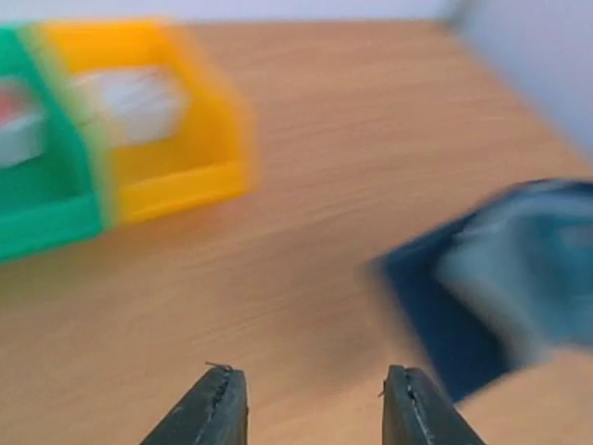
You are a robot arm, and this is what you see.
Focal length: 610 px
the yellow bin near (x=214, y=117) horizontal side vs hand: left
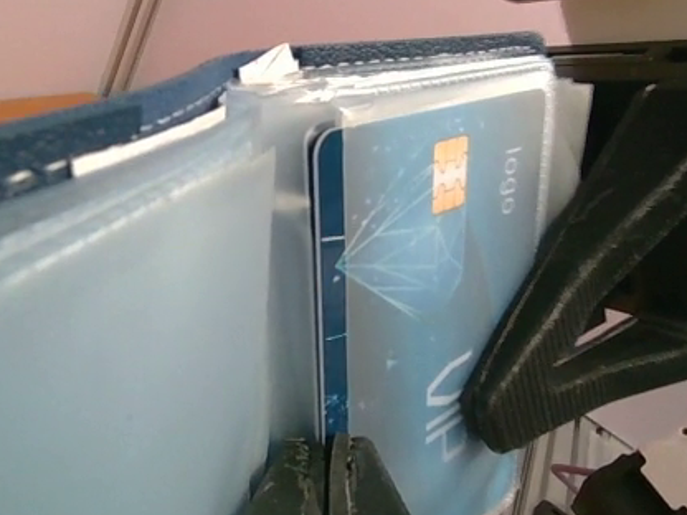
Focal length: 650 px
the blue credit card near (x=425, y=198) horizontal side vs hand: right
